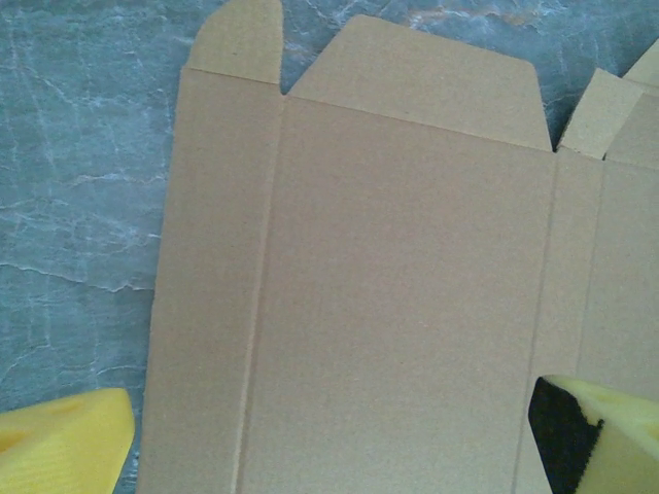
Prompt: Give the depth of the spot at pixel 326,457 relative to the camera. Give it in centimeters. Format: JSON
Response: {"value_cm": 18.2}

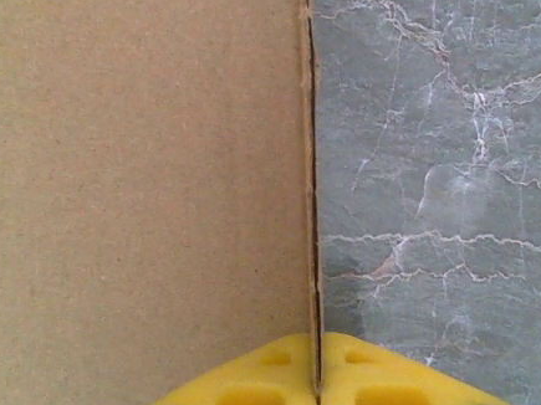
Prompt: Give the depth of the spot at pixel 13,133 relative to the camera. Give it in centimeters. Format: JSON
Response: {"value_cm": 12.0}

